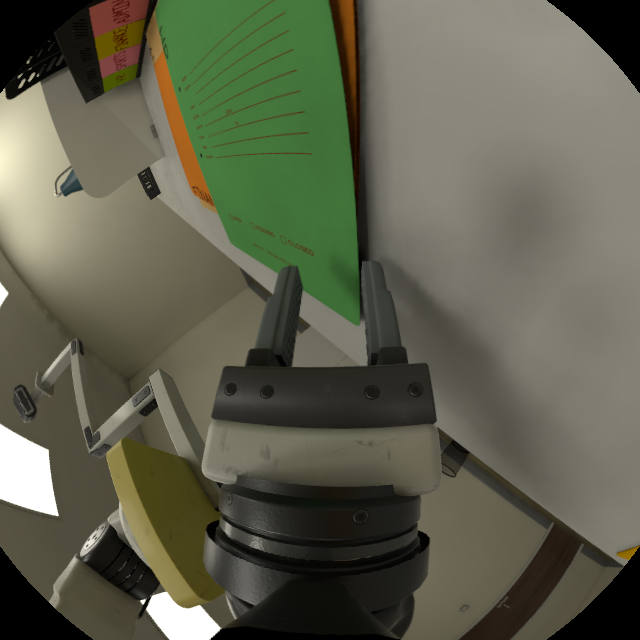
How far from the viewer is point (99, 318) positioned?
2.124m

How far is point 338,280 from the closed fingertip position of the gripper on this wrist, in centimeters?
3.7

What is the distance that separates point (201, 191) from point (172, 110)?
5.43 inches

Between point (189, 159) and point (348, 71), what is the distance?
29.6 centimetres

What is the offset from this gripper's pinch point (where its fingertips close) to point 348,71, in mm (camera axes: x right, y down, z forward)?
(6, -76, -71)

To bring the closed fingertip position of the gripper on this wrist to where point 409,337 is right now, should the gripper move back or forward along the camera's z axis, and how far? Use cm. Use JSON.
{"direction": "forward", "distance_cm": 3.1}

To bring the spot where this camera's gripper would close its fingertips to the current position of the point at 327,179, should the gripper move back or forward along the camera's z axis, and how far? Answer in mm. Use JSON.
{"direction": "back", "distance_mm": 21}

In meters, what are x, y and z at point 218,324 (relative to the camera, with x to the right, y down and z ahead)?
(-1.516, 0.067, 3.307)

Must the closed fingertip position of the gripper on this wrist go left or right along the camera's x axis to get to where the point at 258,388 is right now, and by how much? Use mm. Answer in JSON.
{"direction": "left", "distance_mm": 25}

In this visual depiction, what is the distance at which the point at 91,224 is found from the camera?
1.569 meters

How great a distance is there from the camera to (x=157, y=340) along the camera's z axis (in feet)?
9.736

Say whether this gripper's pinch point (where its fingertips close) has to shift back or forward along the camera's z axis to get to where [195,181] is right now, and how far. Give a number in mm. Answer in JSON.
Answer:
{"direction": "forward", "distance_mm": 150}

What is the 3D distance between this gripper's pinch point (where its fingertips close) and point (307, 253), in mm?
53

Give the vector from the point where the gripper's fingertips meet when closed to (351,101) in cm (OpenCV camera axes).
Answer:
(0.7, -6.7, -5.9)

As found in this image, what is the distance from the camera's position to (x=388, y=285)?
0.143 m

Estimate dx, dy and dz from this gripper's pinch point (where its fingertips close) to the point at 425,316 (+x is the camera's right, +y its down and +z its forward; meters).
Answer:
(0.058, 0.023, 0.005)

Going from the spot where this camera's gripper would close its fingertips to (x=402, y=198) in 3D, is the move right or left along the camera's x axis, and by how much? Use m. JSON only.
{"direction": "right", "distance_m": 0.032}

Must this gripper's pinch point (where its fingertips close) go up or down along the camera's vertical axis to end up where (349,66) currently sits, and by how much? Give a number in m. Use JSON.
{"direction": "up", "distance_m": 0.077}

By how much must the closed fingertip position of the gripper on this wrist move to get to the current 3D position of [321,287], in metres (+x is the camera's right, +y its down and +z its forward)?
(-0.005, -0.001, 0.063)
